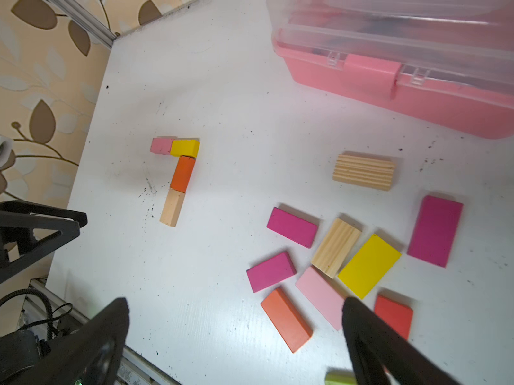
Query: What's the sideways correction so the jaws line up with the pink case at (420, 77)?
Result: 16.2 cm to the right
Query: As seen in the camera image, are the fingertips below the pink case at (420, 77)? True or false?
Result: true
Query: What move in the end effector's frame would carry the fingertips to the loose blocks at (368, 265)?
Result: 14.4 cm to the right, 8.2 cm down, 11.0 cm forward
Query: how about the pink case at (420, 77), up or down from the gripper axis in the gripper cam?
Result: up
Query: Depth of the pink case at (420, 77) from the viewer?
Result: 18.7 cm
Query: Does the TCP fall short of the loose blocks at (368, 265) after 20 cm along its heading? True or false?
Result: false
